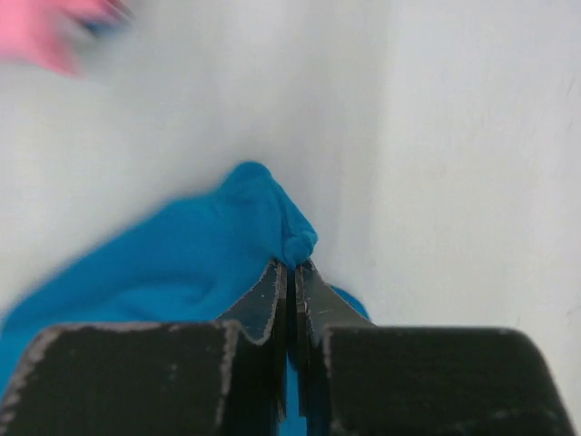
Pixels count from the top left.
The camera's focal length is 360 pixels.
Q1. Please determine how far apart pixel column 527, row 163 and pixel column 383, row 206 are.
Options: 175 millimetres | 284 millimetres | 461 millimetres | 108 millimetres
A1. 108 millimetres

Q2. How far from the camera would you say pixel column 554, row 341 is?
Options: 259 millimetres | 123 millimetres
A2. 259 millimetres

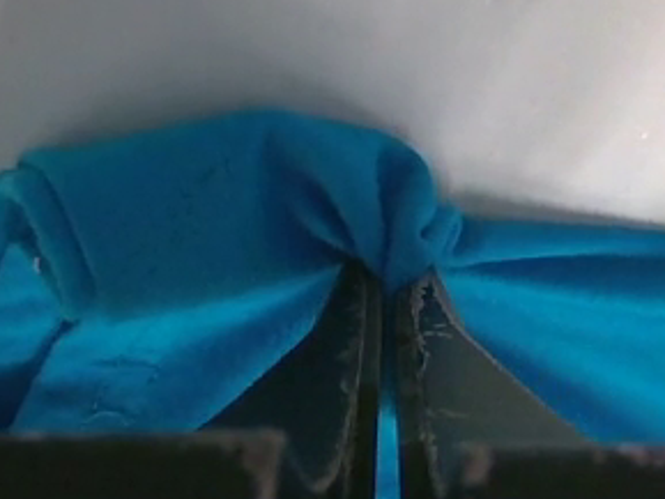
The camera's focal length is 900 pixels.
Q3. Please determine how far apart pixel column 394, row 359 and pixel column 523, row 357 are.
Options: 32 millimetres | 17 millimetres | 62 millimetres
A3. 62 millimetres

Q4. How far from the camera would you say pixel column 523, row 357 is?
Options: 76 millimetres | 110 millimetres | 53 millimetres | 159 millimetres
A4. 159 millimetres

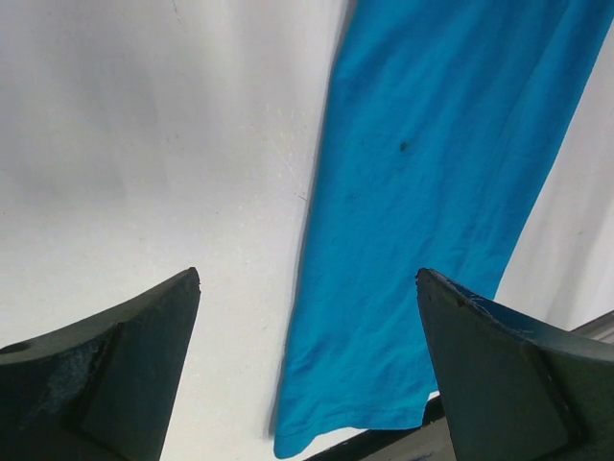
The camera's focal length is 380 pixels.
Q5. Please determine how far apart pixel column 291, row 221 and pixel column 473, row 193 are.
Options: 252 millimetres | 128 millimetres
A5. 128 millimetres

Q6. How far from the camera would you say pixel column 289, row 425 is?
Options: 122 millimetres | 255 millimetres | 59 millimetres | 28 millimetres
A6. 255 millimetres

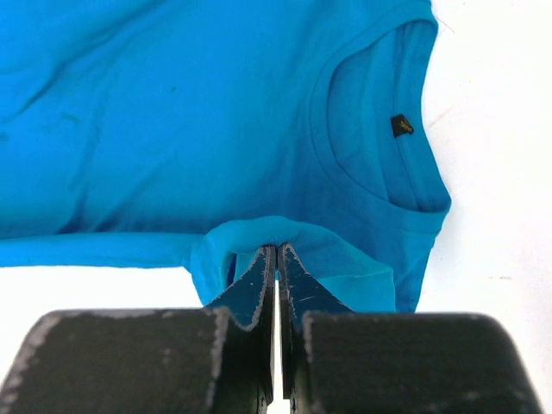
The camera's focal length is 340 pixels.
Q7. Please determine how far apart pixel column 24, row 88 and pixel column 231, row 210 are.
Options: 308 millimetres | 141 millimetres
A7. 308 millimetres

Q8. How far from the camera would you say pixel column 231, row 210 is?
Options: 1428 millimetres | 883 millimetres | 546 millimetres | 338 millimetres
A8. 338 millimetres

